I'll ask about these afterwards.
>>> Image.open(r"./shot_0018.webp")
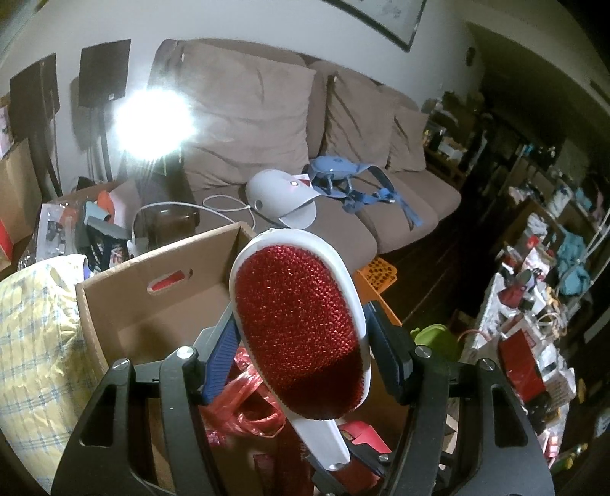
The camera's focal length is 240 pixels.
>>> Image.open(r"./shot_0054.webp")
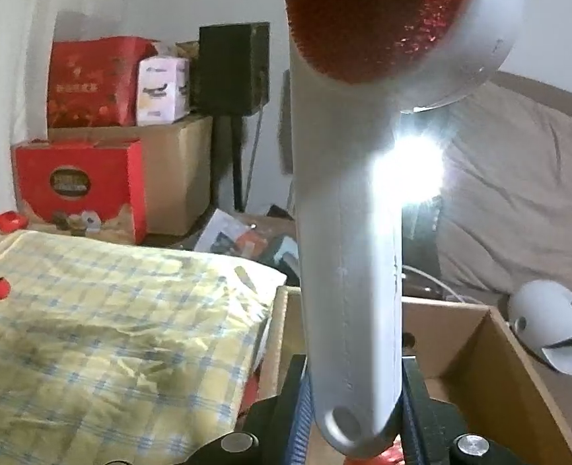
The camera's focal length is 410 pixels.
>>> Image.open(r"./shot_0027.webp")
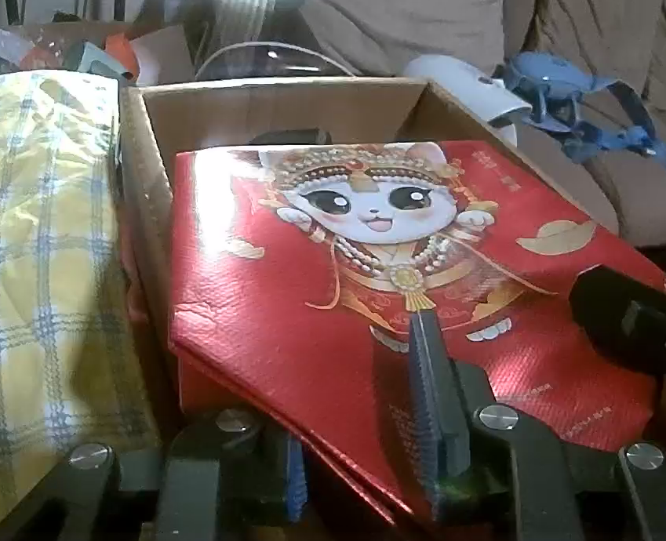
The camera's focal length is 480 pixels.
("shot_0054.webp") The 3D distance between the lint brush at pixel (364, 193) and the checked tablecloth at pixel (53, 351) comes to 37cm.
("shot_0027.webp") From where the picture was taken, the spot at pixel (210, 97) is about 29cm away.
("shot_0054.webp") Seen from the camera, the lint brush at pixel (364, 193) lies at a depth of 8cm.
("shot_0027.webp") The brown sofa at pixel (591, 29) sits 102cm from the camera.
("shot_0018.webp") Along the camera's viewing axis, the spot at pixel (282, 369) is 10cm out.
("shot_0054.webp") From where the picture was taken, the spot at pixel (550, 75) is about 99cm away.
